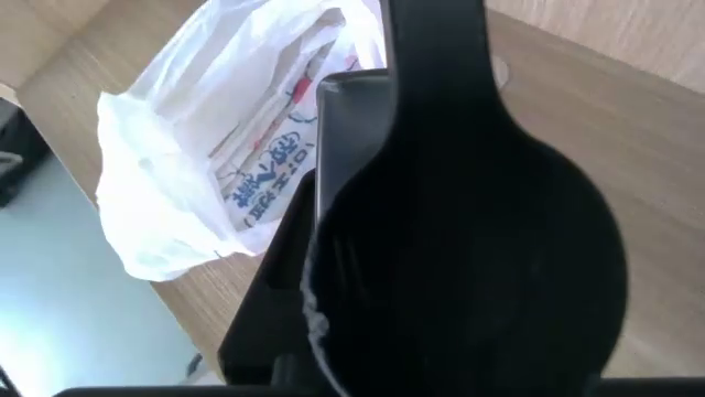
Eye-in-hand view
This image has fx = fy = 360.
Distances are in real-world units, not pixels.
[INFO] Euclidean pixel x=231, y=20–pixel x=289, y=32: 7cm
[INFO] depth order pixel x=686, y=341 vs pixel x=245, y=189 - farther: pixel x=245, y=189
[INFO] closest to lens, pixel x=289, y=32 or pixel x=567, y=34: pixel x=567, y=34
[INFO] farther of pixel x=231, y=20 and pixel x=34, y=319: pixel x=34, y=319
